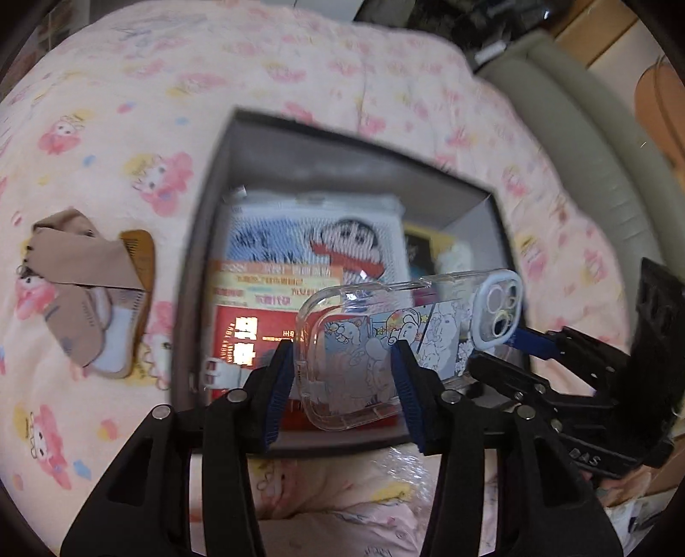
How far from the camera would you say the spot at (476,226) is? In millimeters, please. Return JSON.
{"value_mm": 280}
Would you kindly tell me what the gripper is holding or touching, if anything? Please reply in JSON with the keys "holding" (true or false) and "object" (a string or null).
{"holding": true, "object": "clear phone case with cartoon pictures"}
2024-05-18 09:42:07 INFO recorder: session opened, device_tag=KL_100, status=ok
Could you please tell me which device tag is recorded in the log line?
The device tag in the log line is KL_100.
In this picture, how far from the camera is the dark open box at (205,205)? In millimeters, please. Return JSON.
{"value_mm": 164}
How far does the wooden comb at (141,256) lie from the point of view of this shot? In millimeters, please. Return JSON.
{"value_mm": 189}
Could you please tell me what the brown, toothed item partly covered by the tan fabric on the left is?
A wooden comb
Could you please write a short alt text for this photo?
A black gripper holds a clear phone case above an open box on a bed with pink cartoon-patterned bedding.
